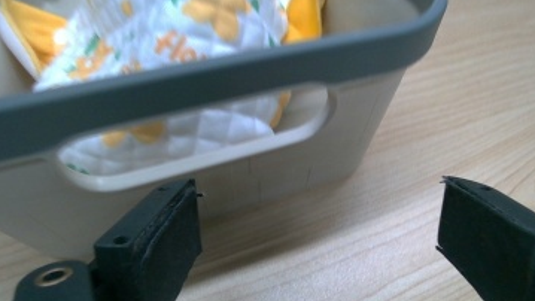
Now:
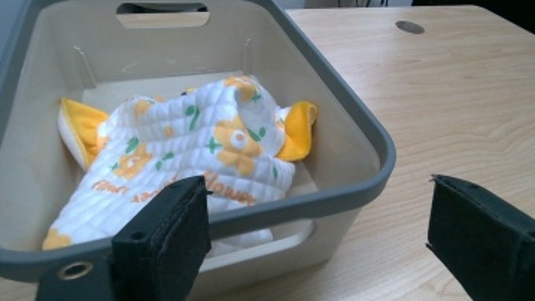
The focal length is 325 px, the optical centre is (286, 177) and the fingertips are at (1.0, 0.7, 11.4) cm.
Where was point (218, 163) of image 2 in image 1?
[185, 19]
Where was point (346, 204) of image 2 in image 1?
[379, 63]
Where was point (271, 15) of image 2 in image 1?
out of view
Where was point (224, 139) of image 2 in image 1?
out of view
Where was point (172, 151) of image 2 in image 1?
[132, 32]
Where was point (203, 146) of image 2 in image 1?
[164, 1]
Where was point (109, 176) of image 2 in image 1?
[62, 80]
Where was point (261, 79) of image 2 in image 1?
out of view
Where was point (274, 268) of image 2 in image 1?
[281, 183]
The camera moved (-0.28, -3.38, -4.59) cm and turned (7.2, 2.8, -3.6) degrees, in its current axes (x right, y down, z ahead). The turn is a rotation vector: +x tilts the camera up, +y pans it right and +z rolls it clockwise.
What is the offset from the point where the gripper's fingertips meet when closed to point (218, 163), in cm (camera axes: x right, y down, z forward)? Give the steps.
In image 1: (185, 19)
Lens distortion: small
Without the rotation = (185, 19) rotated by (-7.2, -2.8, 3.6) degrees = (182, 59)
Disparity in y = 59 − 163 = -104 px
Pixels from centre = 59 − 177 = -118 px
Depth = (focal length × move down − pixels from centre × move ahead) ÷ disparity = (325 × (-3.38) − (-118) × (-4.59)) ÷ (-104) = (-1098.5 − 541.62) ÷ (-104) = -1640.12 ÷ (-104) = 15.8 cm
Right of the camera = (x − centre x) × depth ÷ focal length = (218 − 286) × 15.8 ÷ 325 = -3.3 cm
Down from the camera = (y − centre y) × depth ÷ focal length = (163 − 177) × 15.8 ÷ 325 = -0.7 cm
Offset = (right, down, depth) − fingertips = (-3.3, -0.7, 15.8) − (1.0, 0.7, 11.4) = (-4.3, -1.4, 4.4) cm
Between the fingers? no
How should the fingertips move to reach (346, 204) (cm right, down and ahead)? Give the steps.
In image 1: (379, 63)
Lens distortion: small
Without the rotation = (379, 63) rotated by (-7.2, -2.8, 3.6) degrees = (365, 113)
Disparity in y = 113 − 204 = -91 px
Pixels from centre = 113 − 177 = -64 px
Depth = (focal length × move down − pixels from centre × move ahead) ÷ disparity = (325 × (-3.38) − (-64) × (-4.59)) ÷ (-91) = (-1098.5 − 293.76) ÷ (-91) = -1392.26 ÷ (-91) = 15.3 cm
Right of the camera = (x − centre x) × depth ÷ focal length = (346 − 286) × 15.3 ÷ 325 = 2.8 cm
Down from the camera = (y − centre y) × depth ÷ focal length = (204 − 177) × 15.3 ÷ 325 = 1.3 cm
Offset = (right, down, depth) − fingertips = (2.8, 1.3, 15.3) − (1.0, 0.7, 11.4) = (1.8, 0.6, 3.9) cm
Between the fingers? no
